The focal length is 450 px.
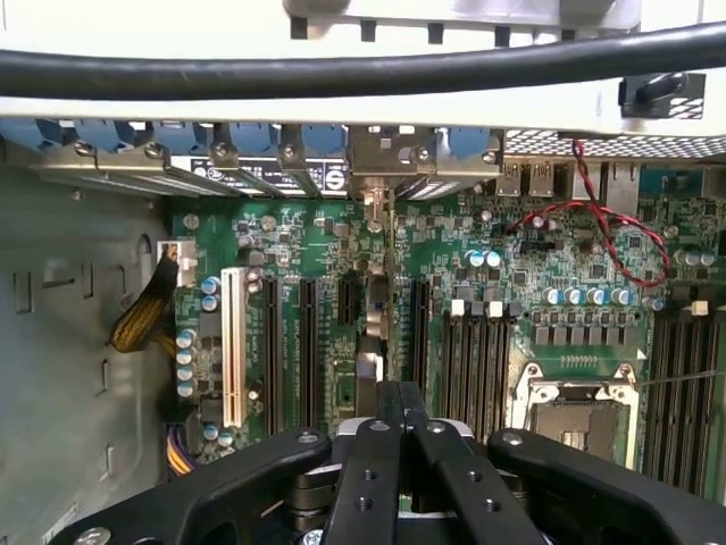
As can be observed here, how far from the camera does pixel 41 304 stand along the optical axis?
0.495 ft

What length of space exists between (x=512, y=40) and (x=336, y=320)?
0.194m

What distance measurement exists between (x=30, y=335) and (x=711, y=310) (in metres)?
0.324

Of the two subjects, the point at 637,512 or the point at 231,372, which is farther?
the point at 231,372

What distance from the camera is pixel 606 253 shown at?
0.834 ft

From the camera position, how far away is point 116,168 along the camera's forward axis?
0.133 metres

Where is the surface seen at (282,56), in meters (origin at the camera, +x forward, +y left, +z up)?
(0.091, 0.016, 0.044)

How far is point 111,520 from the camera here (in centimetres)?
7.4

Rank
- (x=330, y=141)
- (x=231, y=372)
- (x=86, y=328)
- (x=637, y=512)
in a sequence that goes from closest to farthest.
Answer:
(x=637, y=512) < (x=330, y=141) < (x=86, y=328) < (x=231, y=372)

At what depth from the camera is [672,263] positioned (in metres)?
0.257

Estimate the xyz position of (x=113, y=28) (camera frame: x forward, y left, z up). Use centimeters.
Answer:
(24.9, 14.0, 13.7)

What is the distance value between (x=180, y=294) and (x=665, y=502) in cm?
23.0

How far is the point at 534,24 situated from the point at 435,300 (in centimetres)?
17.1

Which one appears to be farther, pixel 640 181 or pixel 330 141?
pixel 640 181

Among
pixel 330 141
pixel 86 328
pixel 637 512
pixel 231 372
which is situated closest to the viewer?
pixel 637 512

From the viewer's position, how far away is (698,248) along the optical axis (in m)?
0.256

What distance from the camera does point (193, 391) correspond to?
0.813 ft

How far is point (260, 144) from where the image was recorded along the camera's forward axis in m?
0.125

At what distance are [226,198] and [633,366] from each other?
0.253 meters

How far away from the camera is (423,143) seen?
0.445 feet

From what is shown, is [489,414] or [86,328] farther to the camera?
[489,414]

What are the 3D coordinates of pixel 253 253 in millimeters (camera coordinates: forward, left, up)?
(246, 60, 10)

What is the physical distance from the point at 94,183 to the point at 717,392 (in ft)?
1.123
